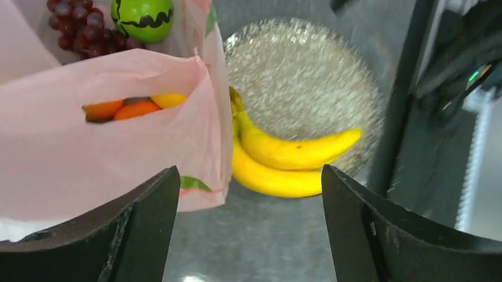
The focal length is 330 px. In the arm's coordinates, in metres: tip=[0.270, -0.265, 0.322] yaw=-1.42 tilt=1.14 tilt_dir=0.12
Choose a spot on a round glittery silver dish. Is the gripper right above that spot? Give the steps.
Round glittery silver dish: pixel (304, 84)
Where the gripper would land: (241, 204)
Gap right in the image ≈ 0.097 m
Gap up in the image ≈ 0.177 m
Image right, in the arm's axes = (cos(yaw), sin(yaw)) = (cos(-1.42), sin(-1.42)) = (0.150, -0.989)
Image up, in the arm's axes = (-sin(yaw), cos(yaw)) = (0.989, 0.150)
Move = gap right × image right + gap up × image up = 0.097 × (0.150, -0.989) + 0.177 × (0.989, 0.150) = (0.190, -0.069) m
Target = tip + move = (0.270, -0.265) + (0.190, -0.069) = (0.460, -0.334) m
Distance to move = √(0.190² + (-0.069)²) = 0.202 m
Lined up (within 0.02 m)? 0.202 ≥ 0.02, so no
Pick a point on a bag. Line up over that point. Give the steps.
Bag: pixel (54, 165)
Where the gripper would land: (241, 204)
Gap right in the image ≈ -0.149 m
Gap up in the image ≈ 0.022 m
Image right, in the arm's axes = (cos(yaw), sin(yaw)) = (cos(-1.42), sin(-1.42)) = (0.150, -0.989)
Image up, in the arm's axes = (-sin(yaw), cos(yaw)) = (0.989, 0.150)
Move = gap right × image right + gap up × image up = -0.149 × (0.150, -0.989) + 0.022 × (0.989, 0.150) = (-0.001, 0.151) m
Target = tip + move = (0.270, -0.265) + (-0.001, 0.151) = (0.269, -0.114) m
Distance to move = √((-0.001)² + 0.151²) = 0.151 m
Lined up before moving (within 0.02 m)? 0.151 ≥ 0.02, so no
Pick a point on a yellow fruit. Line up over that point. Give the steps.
Yellow fruit: pixel (269, 181)
Where the gripper would land: (241, 204)
Gap right in the image ≈ 0.035 m
Gap up in the image ≈ 0.024 m
Image right, in the arm's axes = (cos(yaw), sin(yaw)) = (cos(-1.42), sin(-1.42)) = (0.150, -0.989)
Image up, in the arm's axes = (-sin(yaw), cos(yaw)) = (0.989, 0.150)
Move = gap right × image right + gap up × image up = 0.035 × (0.150, -0.989) + 0.024 × (0.989, 0.150) = (0.029, -0.031) m
Target = tip + move = (0.270, -0.265) + (0.029, -0.031) = (0.299, -0.296) m
Distance to move = √(0.029² + (-0.031)²) = 0.042 m
Lined up before moving (within 0.02 m)? 0.042 ≥ 0.02, so no
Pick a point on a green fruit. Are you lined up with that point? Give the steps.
Green fruit: pixel (142, 7)
Where the gripper would land: (241, 204)
Gap right in the image ≈ -0.129 m
Gap up in the image ≈ 0.245 m
Image right, in the arm's axes = (cos(yaw), sin(yaw)) = (cos(-1.42), sin(-1.42)) = (0.150, -0.989)
Image up, in the arm's axes = (-sin(yaw), cos(yaw)) = (0.989, 0.150)
Move = gap right × image right + gap up × image up = -0.129 × (0.150, -0.989) + 0.245 × (0.989, 0.150) = (0.223, 0.164) m
Target = tip + move = (0.270, -0.265) + (0.223, 0.164) = (0.493, -0.101) m
Distance to move = √(0.223² + 0.164²) = 0.277 m
Lined up (within 0.02 m)? 0.277 ≥ 0.02, so no
